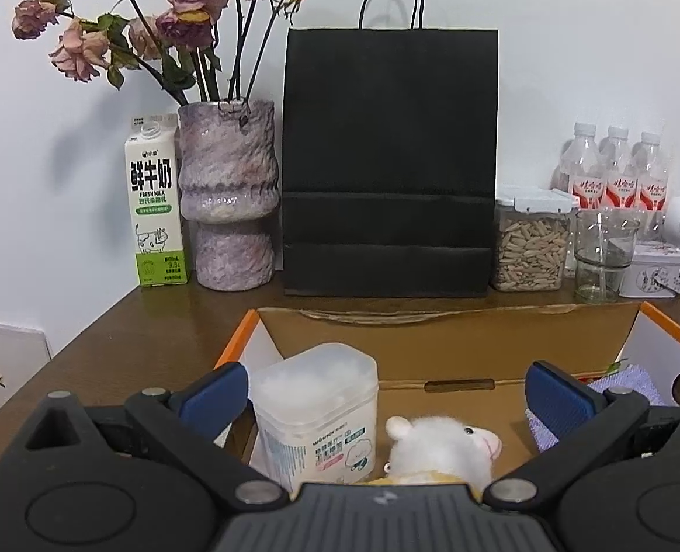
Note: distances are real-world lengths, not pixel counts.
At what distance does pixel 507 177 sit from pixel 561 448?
1.915 ft

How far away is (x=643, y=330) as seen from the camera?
0.301 metres

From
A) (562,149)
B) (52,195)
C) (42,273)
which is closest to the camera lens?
(562,149)

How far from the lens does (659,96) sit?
51.0 centimetres

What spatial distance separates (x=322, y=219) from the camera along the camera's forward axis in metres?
0.517

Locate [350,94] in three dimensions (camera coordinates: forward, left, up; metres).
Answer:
(0.473, -0.009, 0.208)

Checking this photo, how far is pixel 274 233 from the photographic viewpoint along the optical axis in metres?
0.582

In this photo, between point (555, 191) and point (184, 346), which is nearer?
point (184, 346)

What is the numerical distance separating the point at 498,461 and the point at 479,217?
0.313 meters

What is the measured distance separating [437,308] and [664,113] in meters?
0.496

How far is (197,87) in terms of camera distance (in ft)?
1.657

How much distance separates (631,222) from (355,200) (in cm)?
40.5

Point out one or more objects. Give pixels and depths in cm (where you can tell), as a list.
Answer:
- glass (603,254)
- purple woven pouch (625,383)
- black paper bag (389,159): 49.0 cm
- white cotton-swab tub (315,419): 20.7 cm
- seed jar (532,245): 50.6 cm
- milk carton (156,207): 54.6 cm

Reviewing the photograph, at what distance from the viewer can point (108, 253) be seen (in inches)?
26.95

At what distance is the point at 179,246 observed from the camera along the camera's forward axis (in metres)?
0.568

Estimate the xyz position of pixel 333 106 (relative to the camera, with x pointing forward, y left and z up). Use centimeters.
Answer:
(47.9, 1.1, 19.5)

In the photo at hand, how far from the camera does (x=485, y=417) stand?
0.302 metres

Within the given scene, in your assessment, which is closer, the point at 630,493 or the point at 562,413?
the point at 630,493
